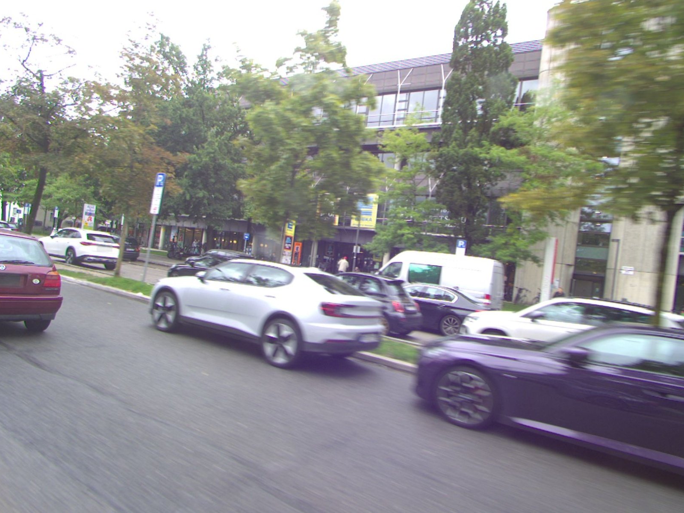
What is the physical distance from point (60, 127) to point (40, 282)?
569 inches

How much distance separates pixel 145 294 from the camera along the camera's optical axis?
12.2 m

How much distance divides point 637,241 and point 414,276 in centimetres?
1816

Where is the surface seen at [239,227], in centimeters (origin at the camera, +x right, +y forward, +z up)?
(-1103, 4588, 297)

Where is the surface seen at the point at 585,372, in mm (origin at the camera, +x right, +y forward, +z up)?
(2395, 4037, -1104)

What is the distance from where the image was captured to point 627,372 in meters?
3.91

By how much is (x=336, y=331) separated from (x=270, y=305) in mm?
1137

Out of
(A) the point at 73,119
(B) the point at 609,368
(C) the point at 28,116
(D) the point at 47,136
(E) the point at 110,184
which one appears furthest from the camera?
(A) the point at 73,119

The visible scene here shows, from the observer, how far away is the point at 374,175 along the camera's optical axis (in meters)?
8.74

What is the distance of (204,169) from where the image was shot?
102 feet

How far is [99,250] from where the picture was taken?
18.8 metres

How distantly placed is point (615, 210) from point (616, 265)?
24.1 meters

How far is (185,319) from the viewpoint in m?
7.34

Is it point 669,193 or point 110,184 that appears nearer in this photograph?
point 669,193

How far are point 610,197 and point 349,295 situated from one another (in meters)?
4.52

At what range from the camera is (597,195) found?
6856mm

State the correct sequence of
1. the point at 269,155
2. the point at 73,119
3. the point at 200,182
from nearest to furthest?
the point at 269,155
the point at 73,119
the point at 200,182

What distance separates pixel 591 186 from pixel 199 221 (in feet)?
128

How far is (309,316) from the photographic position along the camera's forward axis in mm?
6026

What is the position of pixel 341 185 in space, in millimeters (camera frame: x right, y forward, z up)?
(0, 9995, 1608)

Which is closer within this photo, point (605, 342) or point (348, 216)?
point (605, 342)

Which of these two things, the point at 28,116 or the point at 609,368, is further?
the point at 28,116

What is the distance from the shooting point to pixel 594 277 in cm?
2742
